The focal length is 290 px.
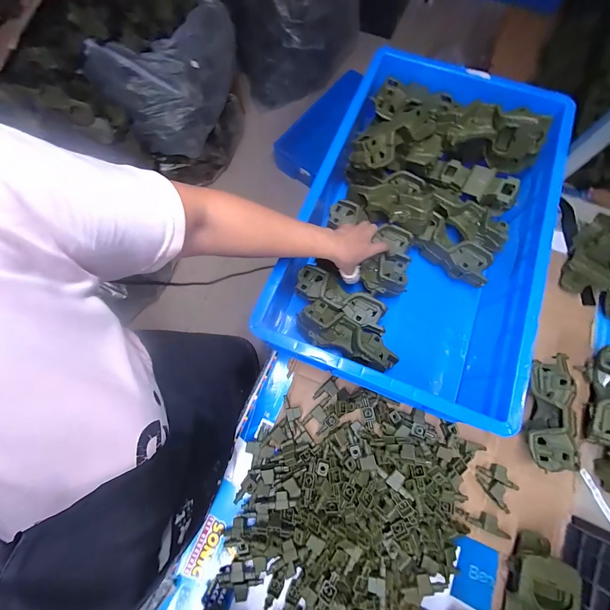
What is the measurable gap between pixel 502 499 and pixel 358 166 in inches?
24.97

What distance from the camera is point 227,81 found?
1123mm

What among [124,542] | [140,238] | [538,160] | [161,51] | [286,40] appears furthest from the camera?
[286,40]

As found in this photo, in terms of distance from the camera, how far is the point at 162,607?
44.0 cm

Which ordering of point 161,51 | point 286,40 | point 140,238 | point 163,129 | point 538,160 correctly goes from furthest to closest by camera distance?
point 286,40 > point 163,129 > point 161,51 > point 538,160 > point 140,238

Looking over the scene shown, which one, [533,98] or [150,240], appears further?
[533,98]

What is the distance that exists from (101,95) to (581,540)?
166.6cm

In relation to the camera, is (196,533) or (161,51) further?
(161,51)

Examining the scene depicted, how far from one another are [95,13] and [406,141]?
1125 mm

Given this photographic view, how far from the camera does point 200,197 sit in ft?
1.028

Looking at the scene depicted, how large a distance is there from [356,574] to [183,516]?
12.52 inches

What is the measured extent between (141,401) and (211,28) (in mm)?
1369

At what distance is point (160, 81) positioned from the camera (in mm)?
1017

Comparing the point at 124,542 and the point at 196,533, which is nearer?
the point at 124,542

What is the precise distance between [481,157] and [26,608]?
0.825 meters

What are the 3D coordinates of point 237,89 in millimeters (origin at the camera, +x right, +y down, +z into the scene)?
(-331, -1057, 1413)

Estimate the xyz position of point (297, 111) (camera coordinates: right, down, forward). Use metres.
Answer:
(-0.043, -1.121, 1.677)

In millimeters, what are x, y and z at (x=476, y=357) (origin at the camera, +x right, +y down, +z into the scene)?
(306, 94, 517)

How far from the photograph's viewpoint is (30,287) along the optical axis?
0.157 metres

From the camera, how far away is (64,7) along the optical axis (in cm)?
91.2

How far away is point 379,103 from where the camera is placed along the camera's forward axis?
618mm

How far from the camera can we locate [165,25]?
1.029 metres

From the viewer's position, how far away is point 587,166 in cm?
121.3
